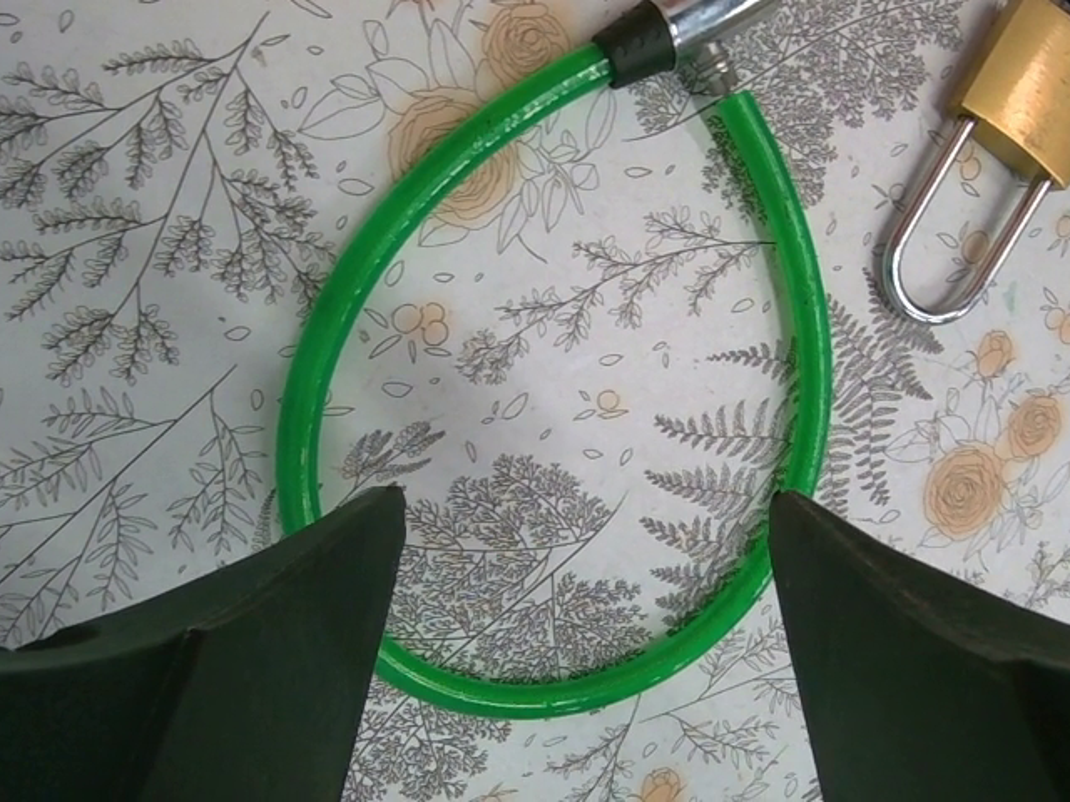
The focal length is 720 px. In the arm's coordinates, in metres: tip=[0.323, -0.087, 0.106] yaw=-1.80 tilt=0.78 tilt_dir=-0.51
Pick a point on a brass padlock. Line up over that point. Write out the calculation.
Brass padlock: pixel (1044, 87)
Going straight down, the gripper lands at: (513, 428)
Error right in the picture ≈ 0.185 m
Error up in the picture ≈ 0.117 m
Picture right, in the arm's axes = (cos(yaw), sin(yaw)) = (cos(-1.80), sin(-1.80)) = (-0.227, -0.974)
Picture up, in the arm's axes = (-sin(yaw), cos(yaw)) = (0.974, -0.227)
Move = error right × picture right + error up × picture up = 0.185 × (-0.227, -0.974) + 0.117 × (0.974, -0.227) = (0.072, -0.207) m
Target = tip + move = (0.323, -0.087) + (0.072, -0.207) = (0.395, -0.294) m
Distance to move = √(0.072² + (-0.207)²) = 0.219 m
Lined up to begin with (within 0.02 m)? 0.219 ≥ 0.02, so no
